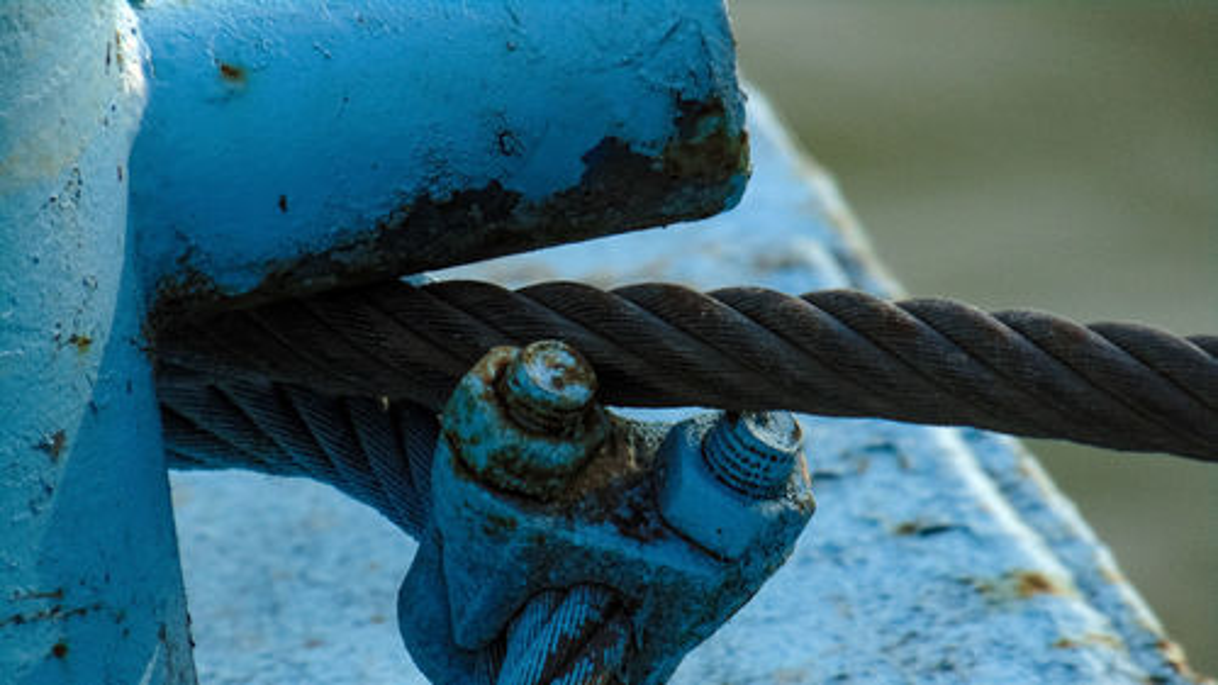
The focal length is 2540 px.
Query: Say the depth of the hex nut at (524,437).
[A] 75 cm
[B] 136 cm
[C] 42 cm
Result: [C]
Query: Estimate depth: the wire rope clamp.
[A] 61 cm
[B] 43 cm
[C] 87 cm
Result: [B]
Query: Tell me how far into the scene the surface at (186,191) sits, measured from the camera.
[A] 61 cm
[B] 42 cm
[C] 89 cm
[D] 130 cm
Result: [B]
